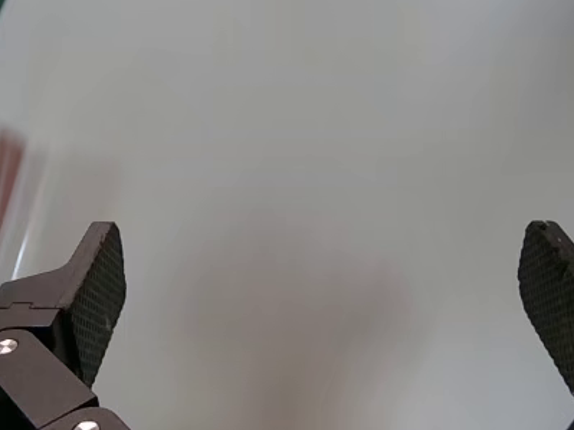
Query: Guess how far the spot at (433,186) is from the lens. (Unit: centimetres) Digits only.
Result: 41.9
Query: What's the camera depth reading for the spot at (524,56) (centimetres)? Digits only.
Result: 43.7
Query: How far back from the lens is the spot at (452,371) (centimetres)? Digits only.
Result: 39.9
Query: Using depth, how far is the spot at (33,167) from the spot at (341,354) (centimetres)? Digits only.
Result: 23.7
Query: Find the distance between the spot at (33,167) and the camera. (Unit: centimetres) Digits only.
Result: 41.4
Query: What is the distance between the camera and the spot at (232,424) (centimetres)? Digits only.
Result: 39.0
Query: Guess how far the spot at (341,354) is from the lens. (Unit: centimetres) Digits only.
Result: 39.9
Query: In three-dimensional space, how far apart are the spot at (225,107) and the spot at (433,186) (centimetres)? Digits only.
Result: 15.0
